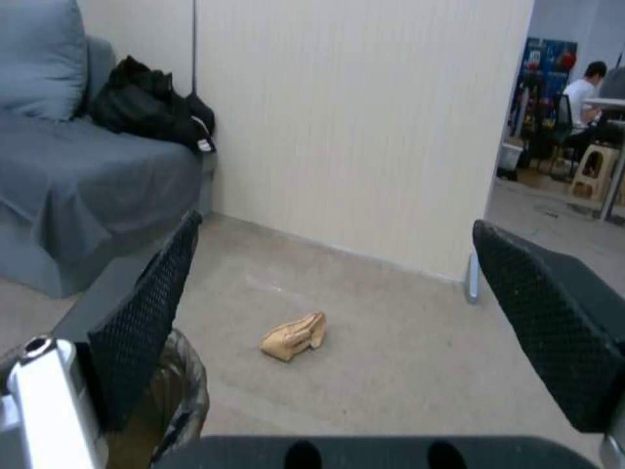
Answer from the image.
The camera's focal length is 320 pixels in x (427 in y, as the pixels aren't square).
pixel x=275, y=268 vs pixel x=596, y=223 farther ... Pixel x=596, y=223
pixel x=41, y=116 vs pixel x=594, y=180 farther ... Pixel x=594, y=180
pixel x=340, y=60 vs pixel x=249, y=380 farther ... Pixel x=340, y=60
